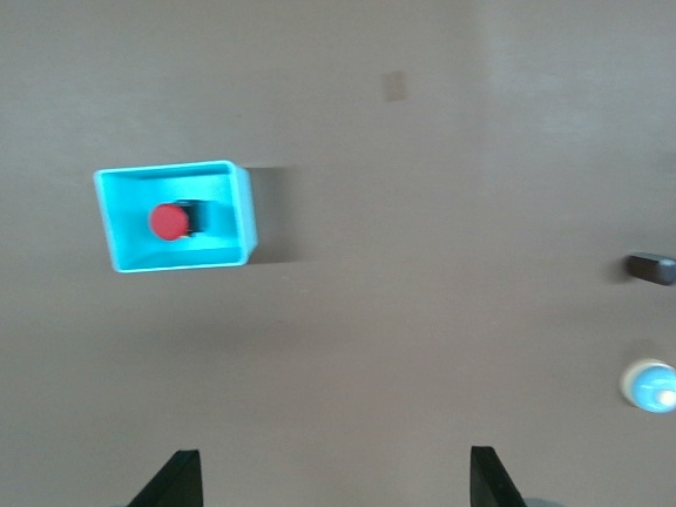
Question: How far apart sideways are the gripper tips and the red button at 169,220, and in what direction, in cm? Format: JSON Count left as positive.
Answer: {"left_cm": 19.2}

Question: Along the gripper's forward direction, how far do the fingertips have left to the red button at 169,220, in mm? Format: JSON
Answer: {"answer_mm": 308}

